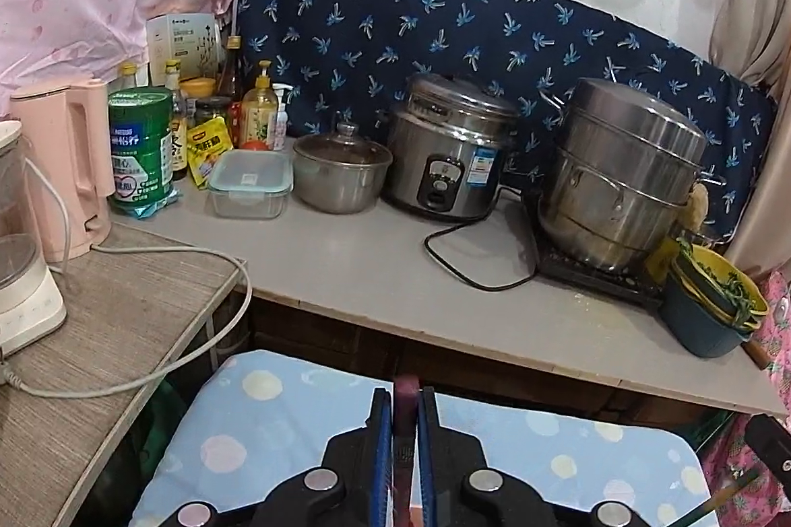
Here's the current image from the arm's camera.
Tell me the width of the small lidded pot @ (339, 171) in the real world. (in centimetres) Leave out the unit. 17.6
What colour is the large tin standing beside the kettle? Green
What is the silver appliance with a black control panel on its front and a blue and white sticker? It is a rice cooker.
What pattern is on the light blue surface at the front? Pale polka dots
